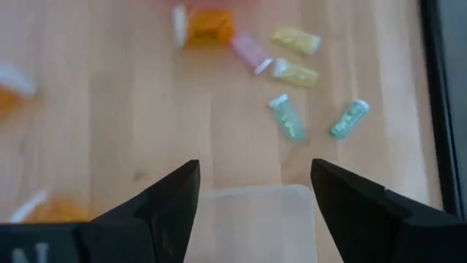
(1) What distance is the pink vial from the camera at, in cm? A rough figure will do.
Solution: 31
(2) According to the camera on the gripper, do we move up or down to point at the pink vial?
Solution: up
